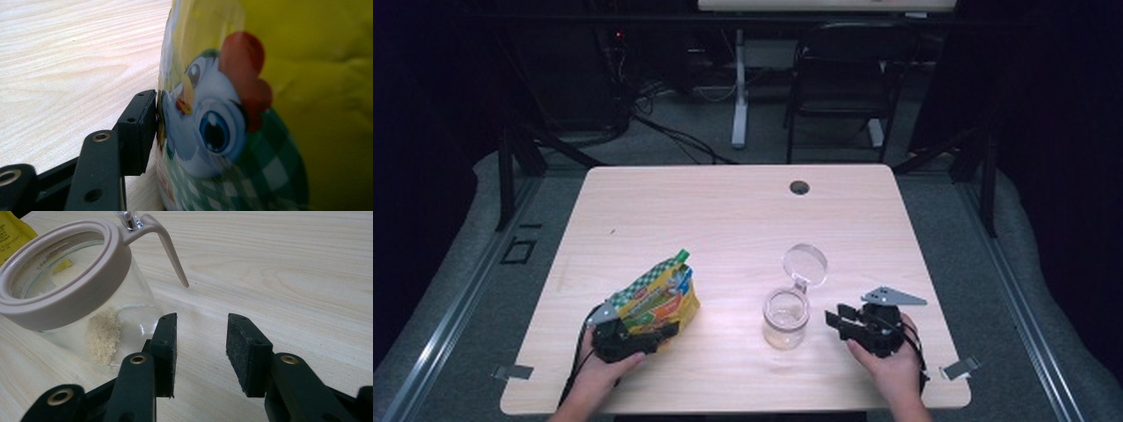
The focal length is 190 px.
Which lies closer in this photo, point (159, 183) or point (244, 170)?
point (244, 170)

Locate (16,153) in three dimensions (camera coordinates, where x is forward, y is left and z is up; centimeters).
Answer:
(10.5, 9.4, -2.7)

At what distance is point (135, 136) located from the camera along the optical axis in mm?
72

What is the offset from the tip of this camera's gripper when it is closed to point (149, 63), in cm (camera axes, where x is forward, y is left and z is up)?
(7.4, 4.6, 4.3)

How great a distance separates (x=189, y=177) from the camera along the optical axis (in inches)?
2.65

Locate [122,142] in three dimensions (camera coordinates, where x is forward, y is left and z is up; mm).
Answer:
(73, 24, -14)

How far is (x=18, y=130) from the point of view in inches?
4.46

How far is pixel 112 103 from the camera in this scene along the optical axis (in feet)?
0.471

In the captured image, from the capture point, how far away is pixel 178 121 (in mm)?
66

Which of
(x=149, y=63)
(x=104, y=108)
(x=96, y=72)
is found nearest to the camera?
(x=104, y=108)

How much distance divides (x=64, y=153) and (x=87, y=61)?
8.8 cm

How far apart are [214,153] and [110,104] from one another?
0.110m

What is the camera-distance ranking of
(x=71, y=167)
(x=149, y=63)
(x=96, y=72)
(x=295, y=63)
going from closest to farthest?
(x=295, y=63) < (x=71, y=167) < (x=96, y=72) < (x=149, y=63)

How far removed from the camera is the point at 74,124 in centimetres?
12.5

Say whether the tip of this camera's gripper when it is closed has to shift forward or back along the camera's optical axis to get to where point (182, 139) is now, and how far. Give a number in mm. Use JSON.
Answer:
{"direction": "back", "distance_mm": 46}

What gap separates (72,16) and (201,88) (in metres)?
0.219

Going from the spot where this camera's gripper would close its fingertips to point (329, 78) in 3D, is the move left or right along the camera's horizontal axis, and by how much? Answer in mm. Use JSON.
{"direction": "right", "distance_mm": 16}

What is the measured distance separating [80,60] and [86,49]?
1.6cm

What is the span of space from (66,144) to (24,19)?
0.150 metres

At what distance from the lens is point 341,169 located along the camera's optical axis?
0.036 meters

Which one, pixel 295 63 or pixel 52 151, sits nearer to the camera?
pixel 295 63

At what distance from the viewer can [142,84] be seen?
16.5 cm

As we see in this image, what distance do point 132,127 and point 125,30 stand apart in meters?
0.177

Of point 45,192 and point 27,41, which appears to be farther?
point 27,41

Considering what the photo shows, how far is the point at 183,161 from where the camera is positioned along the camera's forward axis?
69 millimetres

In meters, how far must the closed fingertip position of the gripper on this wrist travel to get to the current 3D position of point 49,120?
0.099

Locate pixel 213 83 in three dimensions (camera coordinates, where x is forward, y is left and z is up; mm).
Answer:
(50, -7, 6)
